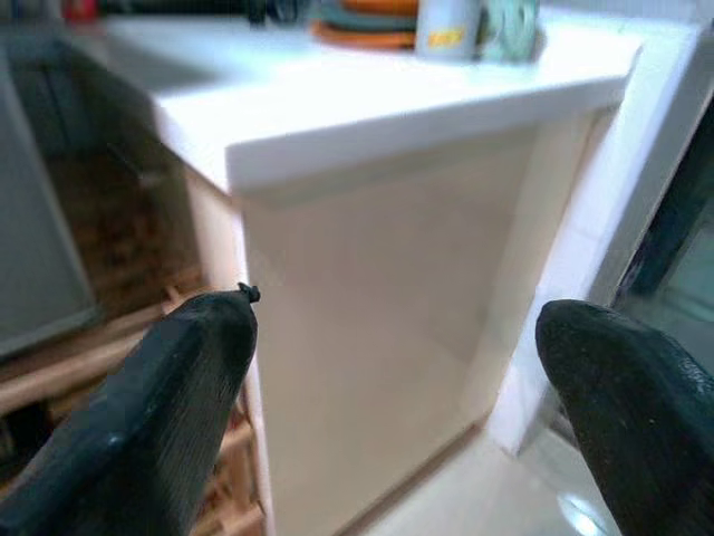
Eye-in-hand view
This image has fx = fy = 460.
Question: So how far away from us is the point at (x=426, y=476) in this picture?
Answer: Roughly 917 millimeters from the viewpoint.

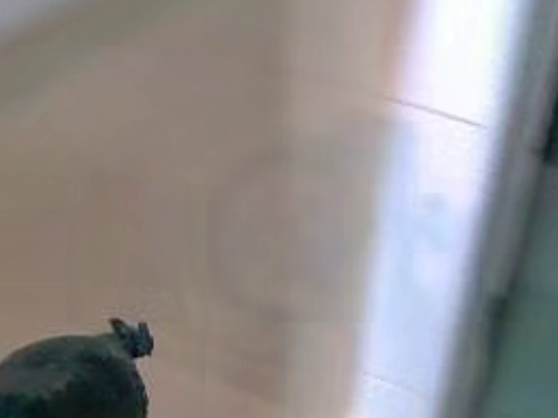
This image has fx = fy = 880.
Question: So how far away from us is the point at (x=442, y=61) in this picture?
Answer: Roughly 584 millimeters from the viewpoint.

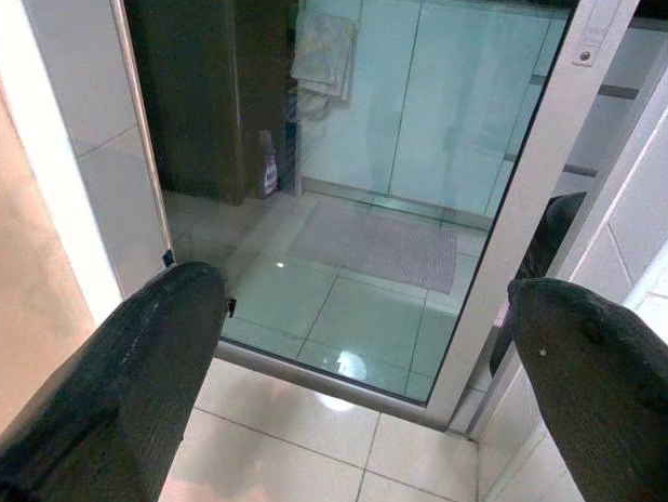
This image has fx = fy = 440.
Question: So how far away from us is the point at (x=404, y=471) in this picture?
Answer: Roughly 837 millimeters from the viewpoint.

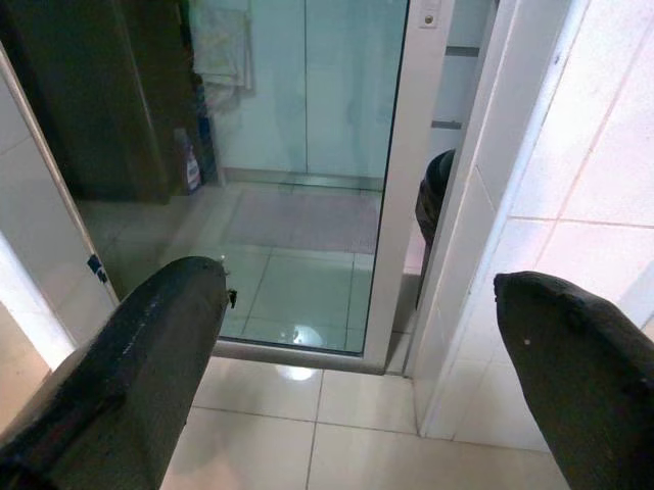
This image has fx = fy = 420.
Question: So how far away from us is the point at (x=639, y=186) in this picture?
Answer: Roughly 425 millimeters from the viewpoint.

